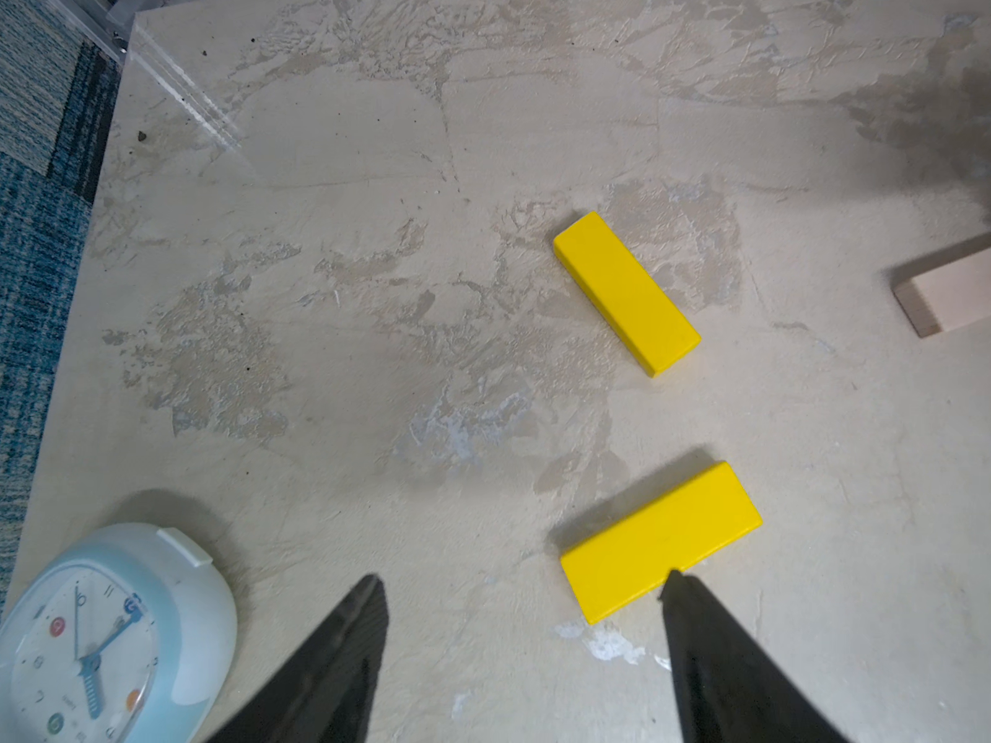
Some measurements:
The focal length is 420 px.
Sideways move to line up with the yellow block at 698,517, please. In millimeters, please. Use signs: + is left. -> -75
If the end effector travels 40 mm straight along where it's pointed, does it stop short of the yellow block at 698,517? -> yes
